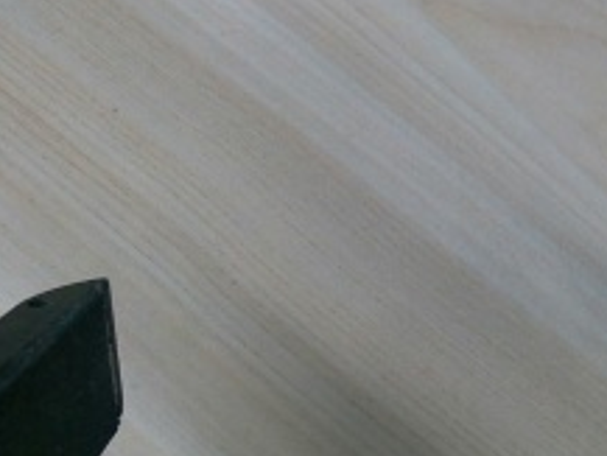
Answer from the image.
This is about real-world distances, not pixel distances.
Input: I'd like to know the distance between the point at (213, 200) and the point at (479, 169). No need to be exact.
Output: 69 millimetres
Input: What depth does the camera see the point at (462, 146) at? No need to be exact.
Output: 159 millimetres
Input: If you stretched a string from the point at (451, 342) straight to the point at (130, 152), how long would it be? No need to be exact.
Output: 93 millimetres
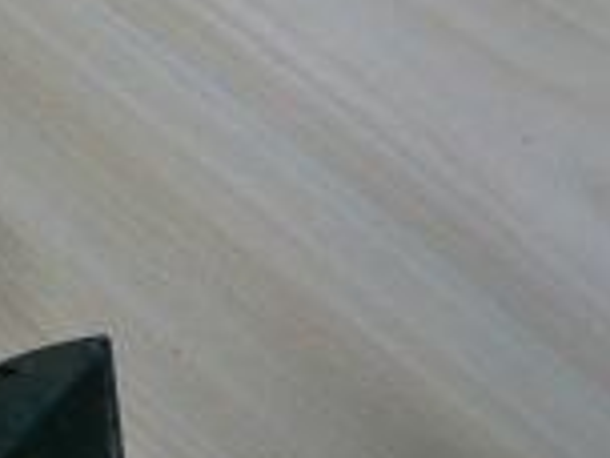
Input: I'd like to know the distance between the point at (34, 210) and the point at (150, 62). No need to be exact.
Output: 39 millimetres
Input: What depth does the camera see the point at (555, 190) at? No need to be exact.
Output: 171 millimetres
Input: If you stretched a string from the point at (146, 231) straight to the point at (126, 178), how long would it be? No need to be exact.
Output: 12 millimetres
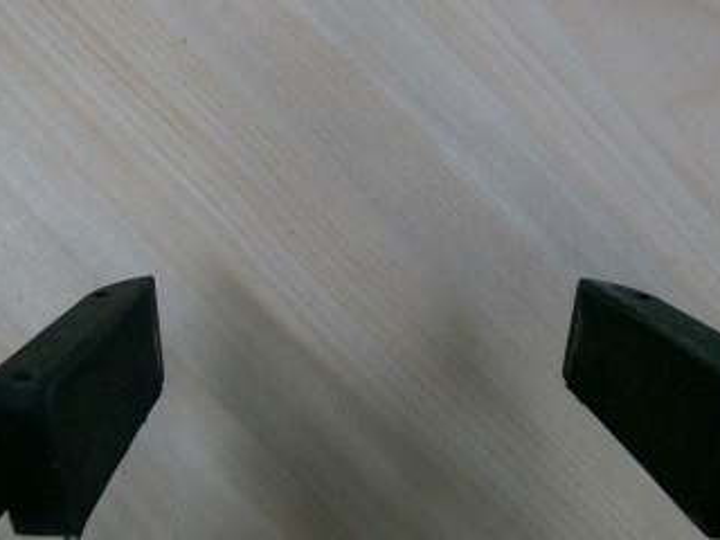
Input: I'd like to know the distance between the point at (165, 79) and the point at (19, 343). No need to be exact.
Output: 73 millimetres
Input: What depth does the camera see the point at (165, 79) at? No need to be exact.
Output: 116 millimetres
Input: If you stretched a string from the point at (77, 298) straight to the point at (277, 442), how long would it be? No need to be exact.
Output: 59 millimetres
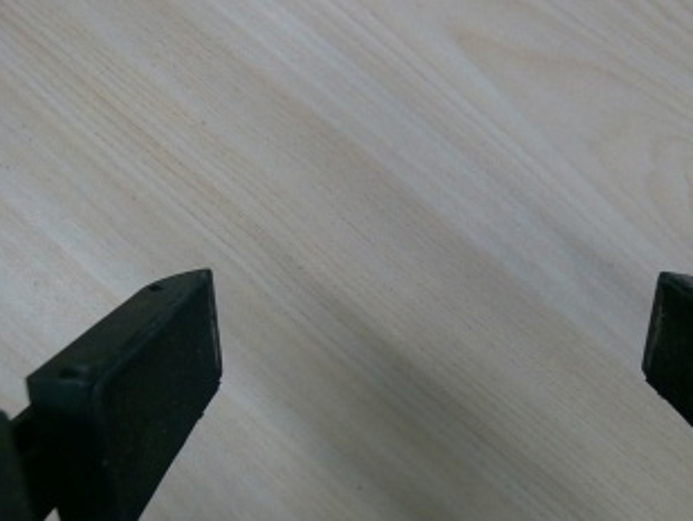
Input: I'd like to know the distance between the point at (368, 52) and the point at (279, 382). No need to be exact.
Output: 107 millimetres
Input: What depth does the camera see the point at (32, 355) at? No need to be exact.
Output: 144 millimetres
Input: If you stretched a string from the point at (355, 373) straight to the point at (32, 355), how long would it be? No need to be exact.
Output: 91 millimetres
